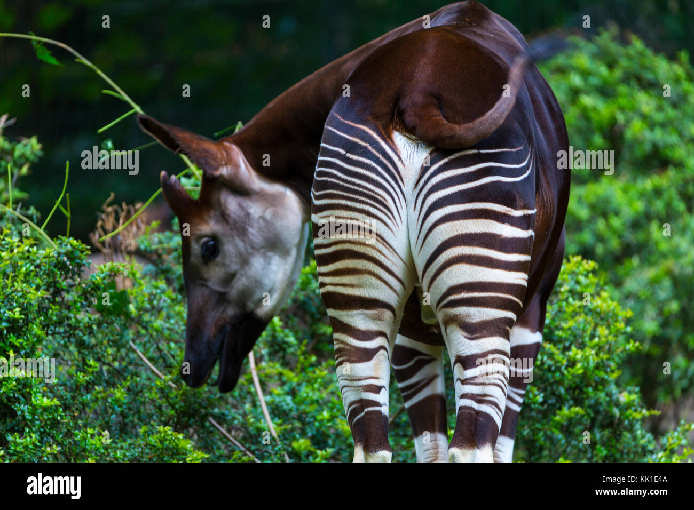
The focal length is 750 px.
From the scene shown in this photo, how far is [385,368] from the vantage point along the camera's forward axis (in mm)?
2244

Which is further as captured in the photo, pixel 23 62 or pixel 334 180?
pixel 23 62

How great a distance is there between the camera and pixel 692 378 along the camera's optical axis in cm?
562

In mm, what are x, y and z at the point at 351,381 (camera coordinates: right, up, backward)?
(14, -377, -2238)

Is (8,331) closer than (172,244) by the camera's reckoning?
Yes

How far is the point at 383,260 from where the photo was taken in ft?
7.23

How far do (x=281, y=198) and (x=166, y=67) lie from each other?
5.46 m

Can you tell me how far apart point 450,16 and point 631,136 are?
3.54 meters

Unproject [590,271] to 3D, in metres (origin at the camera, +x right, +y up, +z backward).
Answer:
(1.46, -0.10, -4.53)

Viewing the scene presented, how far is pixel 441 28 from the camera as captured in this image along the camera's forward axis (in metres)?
2.61

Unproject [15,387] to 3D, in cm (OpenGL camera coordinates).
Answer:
(-137, -55, -311)

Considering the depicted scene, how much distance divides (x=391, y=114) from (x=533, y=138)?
48 centimetres

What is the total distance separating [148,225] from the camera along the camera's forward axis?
540 cm

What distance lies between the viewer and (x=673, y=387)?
18.4ft

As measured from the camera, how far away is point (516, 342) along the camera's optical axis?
9.81ft

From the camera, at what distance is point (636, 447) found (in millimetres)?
4047

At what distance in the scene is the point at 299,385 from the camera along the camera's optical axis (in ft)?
14.5

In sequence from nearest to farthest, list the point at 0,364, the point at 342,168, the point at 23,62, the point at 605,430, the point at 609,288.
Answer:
the point at 342,168 → the point at 0,364 → the point at 605,430 → the point at 609,288 → the point at 23,62

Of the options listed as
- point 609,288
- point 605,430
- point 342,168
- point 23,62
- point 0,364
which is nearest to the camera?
point 342,168

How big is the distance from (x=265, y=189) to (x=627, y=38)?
452cm

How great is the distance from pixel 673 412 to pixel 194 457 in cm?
410

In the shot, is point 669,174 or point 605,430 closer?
point 605,430
